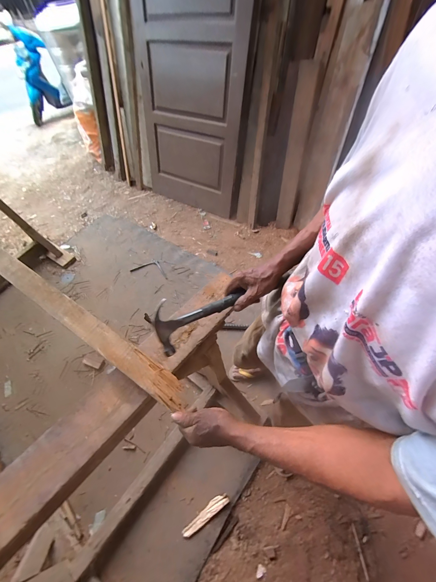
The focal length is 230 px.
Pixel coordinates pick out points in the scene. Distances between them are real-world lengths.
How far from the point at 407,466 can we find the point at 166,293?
138.3 centimetres

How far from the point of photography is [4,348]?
133.2 centimetres

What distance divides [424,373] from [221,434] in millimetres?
353

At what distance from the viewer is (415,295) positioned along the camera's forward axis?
0.533 ft

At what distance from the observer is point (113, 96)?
5.832 ft

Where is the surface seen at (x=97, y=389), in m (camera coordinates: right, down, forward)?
(-0.267, 0.218, 0.513)

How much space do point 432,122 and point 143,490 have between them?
127.4cm

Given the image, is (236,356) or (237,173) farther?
(237,173)

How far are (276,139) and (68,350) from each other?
1.76 metres

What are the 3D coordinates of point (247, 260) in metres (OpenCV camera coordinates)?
(0.221, -0.229, 1.725)

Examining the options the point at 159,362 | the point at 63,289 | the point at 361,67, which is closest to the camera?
the point at 159,362

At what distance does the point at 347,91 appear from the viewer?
3.816 feet

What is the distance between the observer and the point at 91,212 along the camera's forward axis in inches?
80.36

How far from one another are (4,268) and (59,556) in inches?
40.71

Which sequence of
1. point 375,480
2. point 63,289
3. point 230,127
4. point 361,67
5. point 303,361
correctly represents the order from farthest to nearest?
point 63,289 → point 230,127 → point 361,67 → point 303,361 → point 375,480

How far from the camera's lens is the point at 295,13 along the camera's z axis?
105.0 centimetres

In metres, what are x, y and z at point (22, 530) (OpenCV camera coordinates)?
(-0.333, 0.409, 0.394)

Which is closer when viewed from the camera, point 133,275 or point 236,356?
point 236,356

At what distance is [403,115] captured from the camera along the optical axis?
19.1 cm

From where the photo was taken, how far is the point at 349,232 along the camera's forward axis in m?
0.22

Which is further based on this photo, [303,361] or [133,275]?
[133,275]

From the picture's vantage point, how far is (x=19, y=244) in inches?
72.14

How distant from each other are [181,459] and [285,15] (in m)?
2.03
